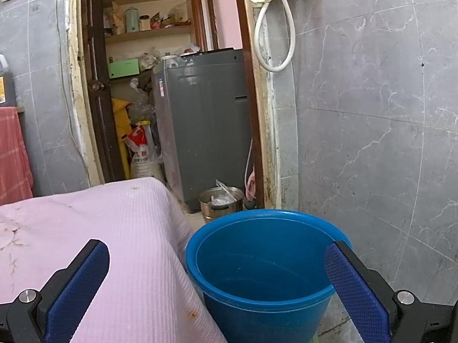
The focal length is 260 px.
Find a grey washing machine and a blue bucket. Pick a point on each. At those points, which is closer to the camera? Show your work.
Grey washing machine: pixel (200, 98), depth ≈ 129.3 cm
Blue bucket: pixel (256, 266), depth ≈ 52.3 cm
Comparison: 52.3 < 129.3
Closer to the camera: blue bucket
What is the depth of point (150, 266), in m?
0.240
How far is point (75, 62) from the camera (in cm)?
77.3
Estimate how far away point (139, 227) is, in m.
0.306
